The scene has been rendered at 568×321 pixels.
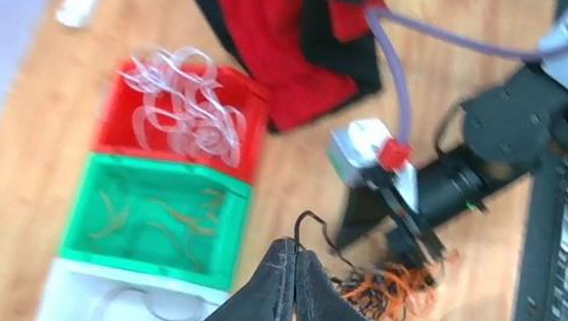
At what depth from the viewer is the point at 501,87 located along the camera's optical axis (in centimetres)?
36.6

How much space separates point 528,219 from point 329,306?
514mm

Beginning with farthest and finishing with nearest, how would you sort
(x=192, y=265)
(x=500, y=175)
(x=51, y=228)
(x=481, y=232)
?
1. (x=51, y=228)
2. (x=192, y=265)
3. (x=481, y=232)
4. (x=500, y=175)

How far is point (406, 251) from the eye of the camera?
0.40 m

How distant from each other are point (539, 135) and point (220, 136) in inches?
13.84

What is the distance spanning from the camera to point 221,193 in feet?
1.90

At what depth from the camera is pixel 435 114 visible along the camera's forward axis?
23.61 inches

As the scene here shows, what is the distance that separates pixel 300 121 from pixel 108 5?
35.7 cm

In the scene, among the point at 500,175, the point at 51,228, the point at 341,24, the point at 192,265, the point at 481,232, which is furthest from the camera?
the point at 51,228

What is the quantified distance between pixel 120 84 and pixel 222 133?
0.444ft

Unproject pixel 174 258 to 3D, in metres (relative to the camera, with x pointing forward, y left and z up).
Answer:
(0.591, 0.128, -0.115)

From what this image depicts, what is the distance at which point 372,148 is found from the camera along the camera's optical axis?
0.38 metres

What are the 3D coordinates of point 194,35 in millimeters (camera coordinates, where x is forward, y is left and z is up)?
(710, 122, 170)

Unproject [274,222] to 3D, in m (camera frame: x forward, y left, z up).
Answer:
(0.589, 0.011, -0.073)

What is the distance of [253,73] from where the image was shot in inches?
25.00

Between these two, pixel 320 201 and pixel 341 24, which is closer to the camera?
pixel 341 24

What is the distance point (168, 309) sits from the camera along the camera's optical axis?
568 millimetres

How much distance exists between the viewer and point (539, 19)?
0.62 metres

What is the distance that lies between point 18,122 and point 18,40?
123 millimetres

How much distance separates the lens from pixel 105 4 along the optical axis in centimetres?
76.2

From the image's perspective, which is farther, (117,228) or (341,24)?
(117,228)

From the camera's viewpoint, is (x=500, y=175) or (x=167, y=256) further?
(x=167, y=256)

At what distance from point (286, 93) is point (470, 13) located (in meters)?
0.25
